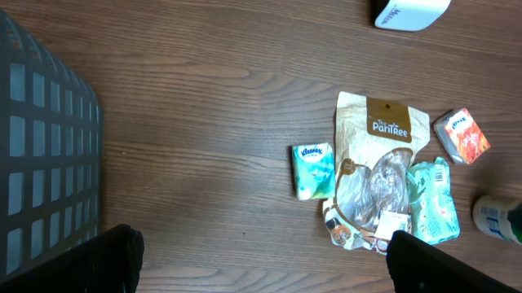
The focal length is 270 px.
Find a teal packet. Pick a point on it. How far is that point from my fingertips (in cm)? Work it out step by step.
Where the fingertips would meet: pixel (259, 240), depth ~ 9.5 cm
Teal packet: pixel (435, 228), depth ~ 38.6 cm
Ahead = object depth - fingertip depth = 38.6 - 9.5 = 29.1 cm
Right of the fingertips ~ 25.6 cm
Down from the fingertips ~ 8.6 cm
Distance = sqrt(ahead**2 + right**2 + down**2) = sqrt(29.1**2 + 25.6**2 + 8.6**2) = 39.7 cm
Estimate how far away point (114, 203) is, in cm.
35.1
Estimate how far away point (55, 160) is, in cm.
20.8
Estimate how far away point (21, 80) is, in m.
0.166
